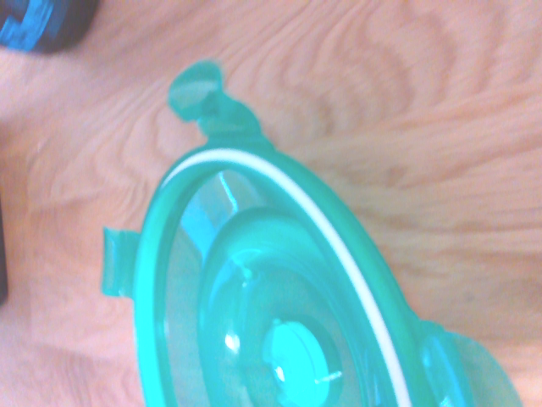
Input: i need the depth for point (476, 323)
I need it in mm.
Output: It's 146 millimeters away.
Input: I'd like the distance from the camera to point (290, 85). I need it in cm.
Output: 19.3 centimeters.
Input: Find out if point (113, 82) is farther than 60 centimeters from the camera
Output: nope
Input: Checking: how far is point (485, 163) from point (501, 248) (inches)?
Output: My estimate is 0.9 inches.
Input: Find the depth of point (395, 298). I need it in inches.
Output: About 6.3 inches.
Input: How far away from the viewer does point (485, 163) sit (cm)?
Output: Its depth is about 14.2 centimeters.
